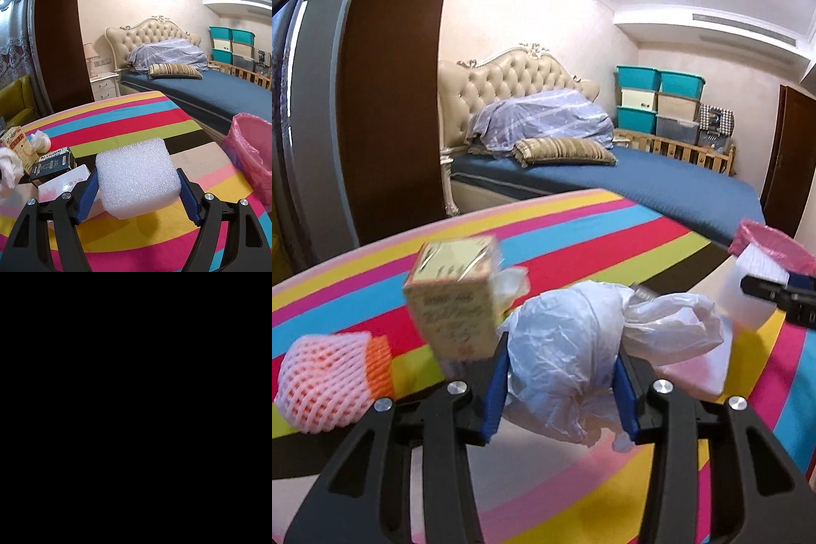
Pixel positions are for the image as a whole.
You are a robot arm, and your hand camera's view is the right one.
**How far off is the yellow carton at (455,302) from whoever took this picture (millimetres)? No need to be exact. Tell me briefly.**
131 mm.

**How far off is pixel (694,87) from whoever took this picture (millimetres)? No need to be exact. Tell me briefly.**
2135 mm.

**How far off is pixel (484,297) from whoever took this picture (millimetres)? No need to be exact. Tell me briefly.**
135 mm.

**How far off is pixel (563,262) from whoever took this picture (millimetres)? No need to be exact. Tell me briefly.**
320 mm.

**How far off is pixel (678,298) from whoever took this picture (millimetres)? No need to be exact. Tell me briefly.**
110 mm.

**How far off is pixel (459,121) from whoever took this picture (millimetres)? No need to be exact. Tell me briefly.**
1586 mm.

